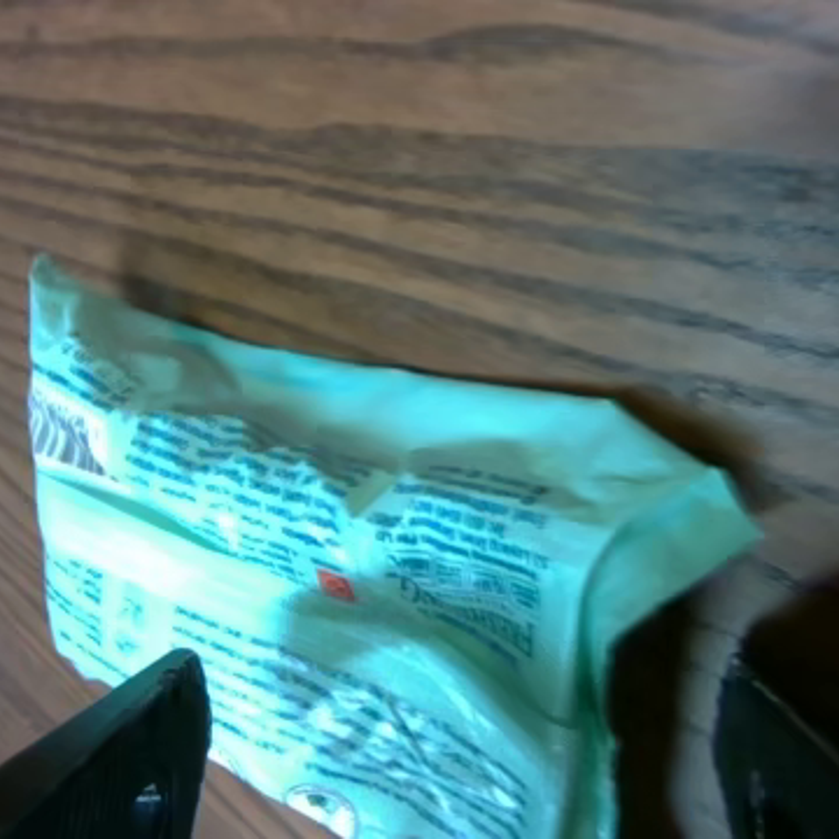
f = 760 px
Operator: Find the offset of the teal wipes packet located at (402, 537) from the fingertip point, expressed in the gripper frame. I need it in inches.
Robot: 0.3 left, 0.6 up, 0.4 forward
